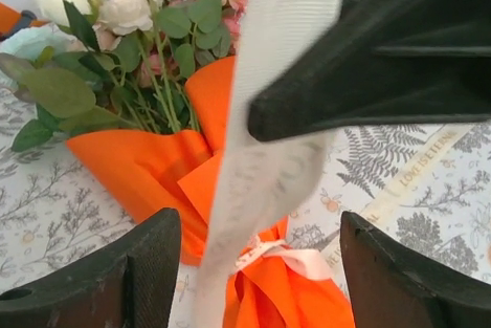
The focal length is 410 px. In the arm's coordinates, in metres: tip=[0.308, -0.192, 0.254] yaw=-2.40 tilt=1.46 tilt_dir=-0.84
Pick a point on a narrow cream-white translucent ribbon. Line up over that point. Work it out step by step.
Narrow cream-white translucent ribbon: at (265, 180)
Where the gripper would land: (259, 218)
Offset right in the image ≈ 0.000 m
Offset up in the image ≈ -0.001 m
Image right, in the arm's axes = (cos(yaw), sin(yaw)) = (cos(-2.40), sin(-2.40)) = (-0.737, -0.675)
Image up, in the arm's axes = (-sin(yaw), cos(yaw)) = (0.675, -0.737)
Move = offset right × image right + offset up × image up = 0.000 × (-0.737, -0.675) + (-0.001) × (0.675, -0.737) = (-0.001, 0.001) m
Target = tip + move = (0.308, -0.192) + (-0.001, 0.001) = (0.307, -0.191) m
Length of the move = √((-0.001)² + 0.001²) = 0.001 m
Lined up before moving (within 0.02 m)? 0.001 < 0.02, so yes
